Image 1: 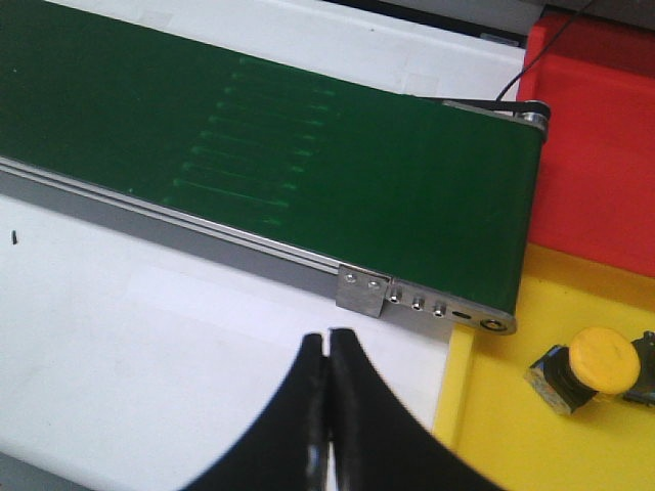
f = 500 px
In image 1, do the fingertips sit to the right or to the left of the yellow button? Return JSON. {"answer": "left"}
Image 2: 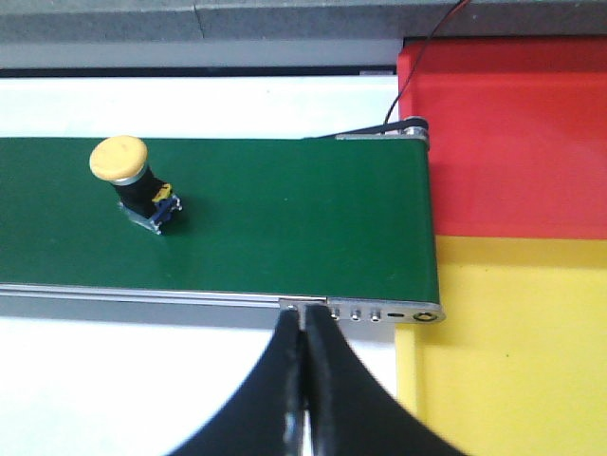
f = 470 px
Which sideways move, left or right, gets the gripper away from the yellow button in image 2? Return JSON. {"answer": "right"}
